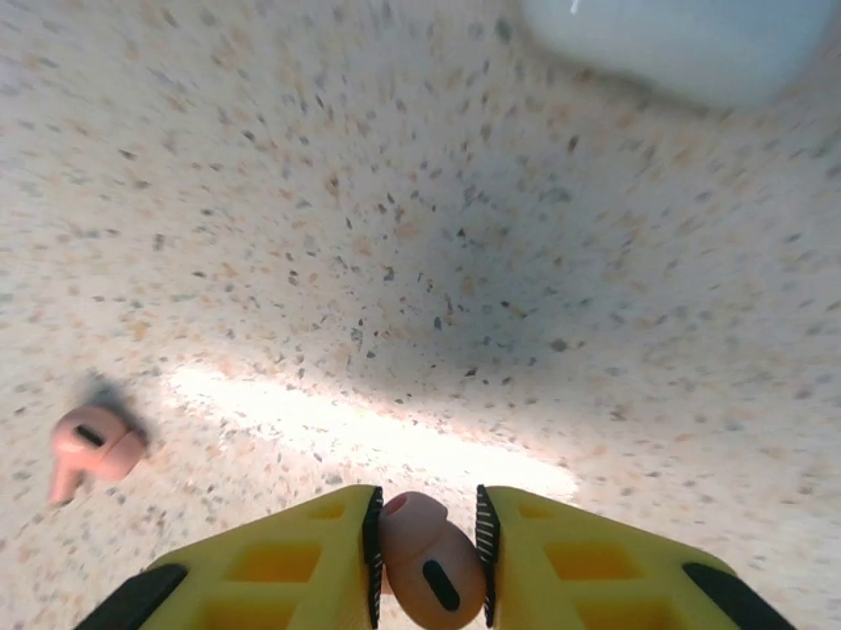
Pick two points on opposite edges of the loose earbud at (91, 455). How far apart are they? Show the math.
Real size ≈ 1.9 cm
Edges: (73, 411), (101, 479)
Size in pixels = √((101 − 73)² + (479 − 411)²) = 74 px
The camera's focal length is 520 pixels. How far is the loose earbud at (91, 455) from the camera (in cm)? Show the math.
Depth = focal length × real size ÷ size in pixels = 520 × 1.9 ÷ 74 = 13.4 cm
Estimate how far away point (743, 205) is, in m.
0.119
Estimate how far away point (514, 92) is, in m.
0.117
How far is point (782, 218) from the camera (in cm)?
11.9
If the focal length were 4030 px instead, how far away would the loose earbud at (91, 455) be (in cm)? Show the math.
Depth = focal length × real size ÷ size in pixels = 4030 × 1.9 ÷ 74 = 103.5 cm
